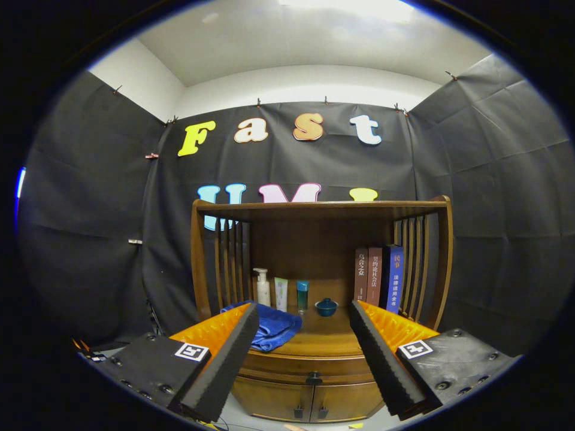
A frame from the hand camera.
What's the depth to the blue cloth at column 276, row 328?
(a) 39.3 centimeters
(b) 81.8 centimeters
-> a
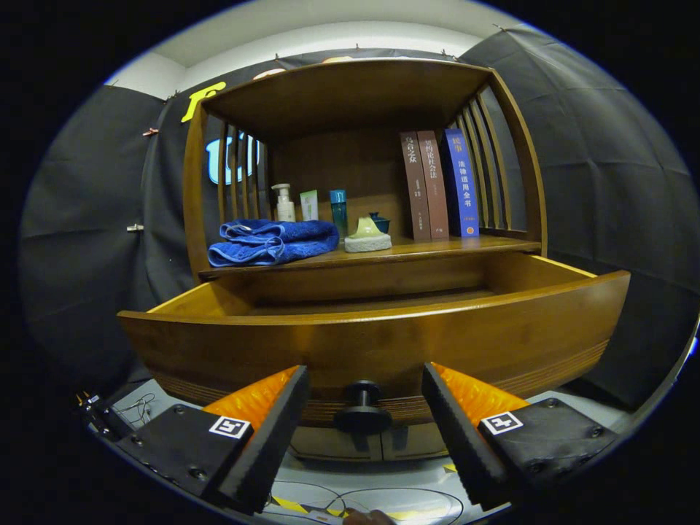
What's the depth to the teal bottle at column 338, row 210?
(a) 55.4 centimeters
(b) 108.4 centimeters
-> a
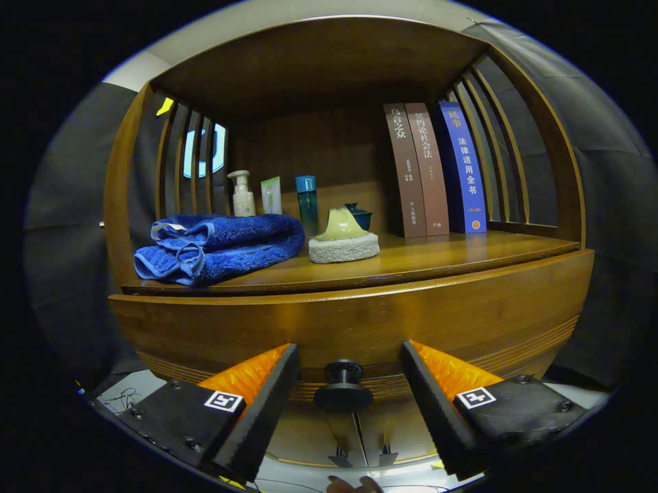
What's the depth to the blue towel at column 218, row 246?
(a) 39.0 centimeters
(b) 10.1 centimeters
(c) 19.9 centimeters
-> c
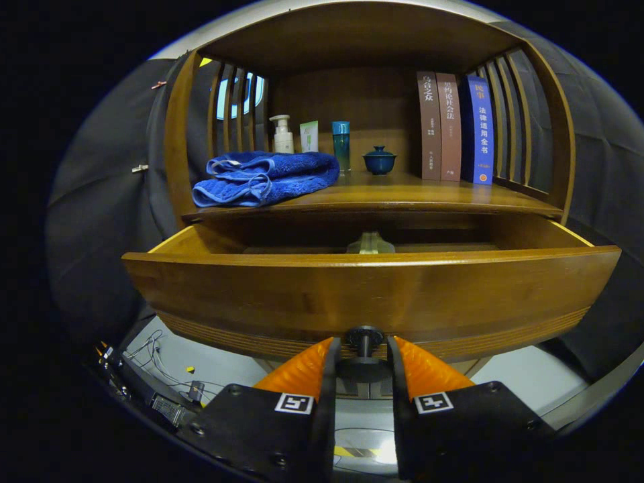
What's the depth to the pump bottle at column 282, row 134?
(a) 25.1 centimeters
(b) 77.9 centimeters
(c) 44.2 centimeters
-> c
